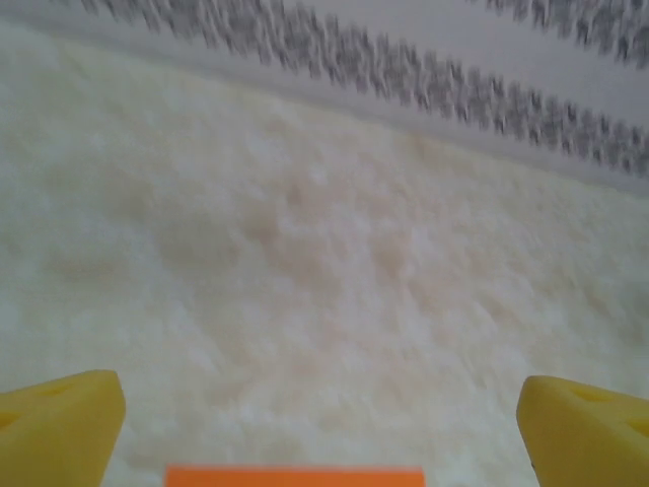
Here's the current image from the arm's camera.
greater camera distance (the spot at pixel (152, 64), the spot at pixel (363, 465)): The spot at pixel (152, 64)
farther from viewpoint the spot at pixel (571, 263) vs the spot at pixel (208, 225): The spot at pixel (571, 263)
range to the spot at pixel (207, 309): 0.323 m
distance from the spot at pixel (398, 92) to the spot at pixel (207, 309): 0.350 m
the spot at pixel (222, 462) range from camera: 0.271 m
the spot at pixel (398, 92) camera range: 0.492 m
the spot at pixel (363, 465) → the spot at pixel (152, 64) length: 0.458 m
